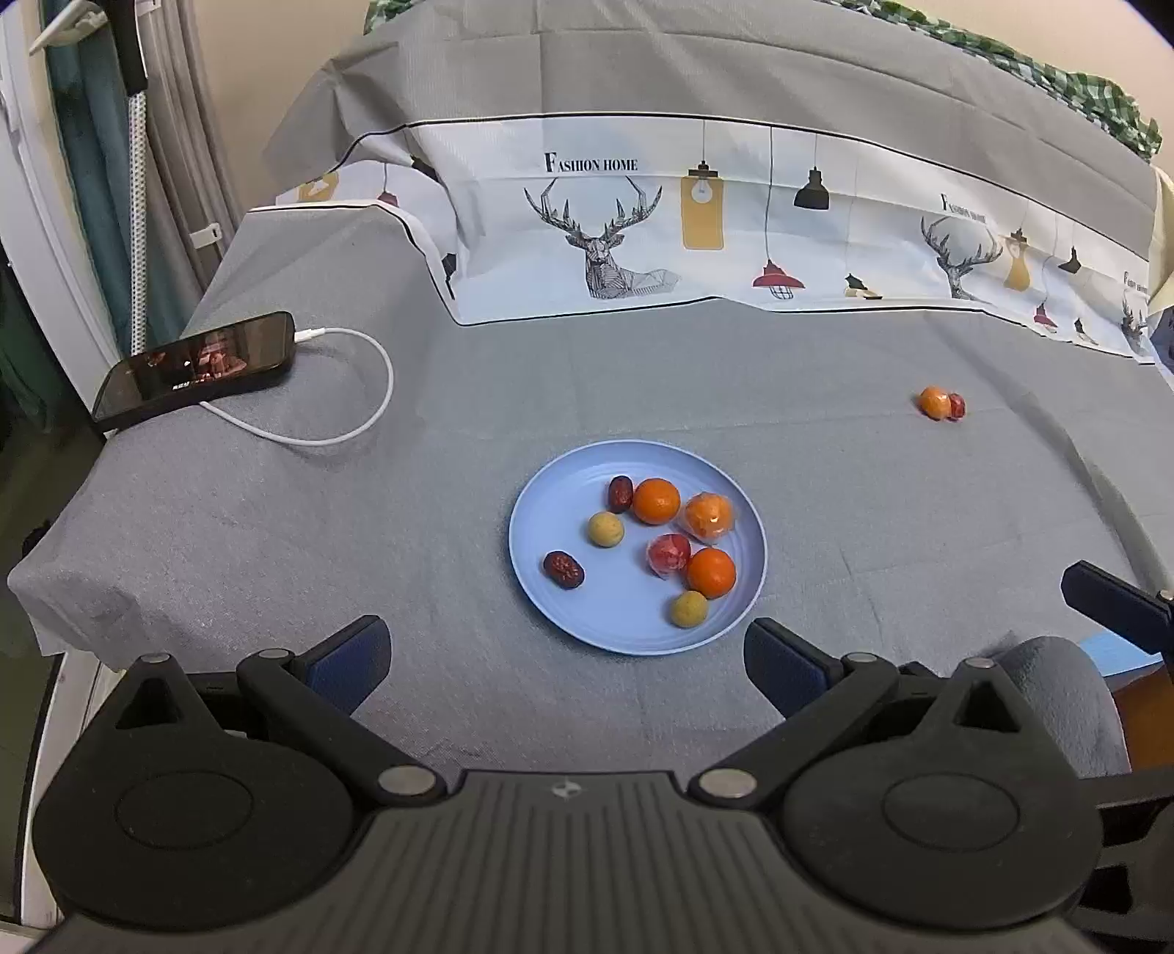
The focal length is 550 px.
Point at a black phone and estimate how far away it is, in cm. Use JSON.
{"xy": [197, 368], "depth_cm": 30.0}
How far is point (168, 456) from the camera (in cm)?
26.7
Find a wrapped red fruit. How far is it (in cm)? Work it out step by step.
Location: (668, 555)
Endpoints: (647, 557), (692, 552)
Apparent size = sqrt((692 - 647)**2 + (557 - 552)**2) = 45 px
Physical size ~ 3.3 cm
Depth = focal length * physical size / apparent size = 550 * 3.3 / 45 = 40.3 cm
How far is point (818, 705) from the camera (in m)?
0.076
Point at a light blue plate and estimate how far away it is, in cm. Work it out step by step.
Location: (558, 610)
Endpoints: (511, 514), (761, 582)
Apparent size = sqrt((761 - 511)**2 + (582 - 514)**2) = 259 px
Physical size ~ 19.5 cm
Depth = focal length * physical size / apparent size = 550 * 19.5 / 259 = 41.4 cm
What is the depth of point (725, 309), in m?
0.635
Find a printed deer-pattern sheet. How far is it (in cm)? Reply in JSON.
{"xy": [661, 221], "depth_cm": 67.7}
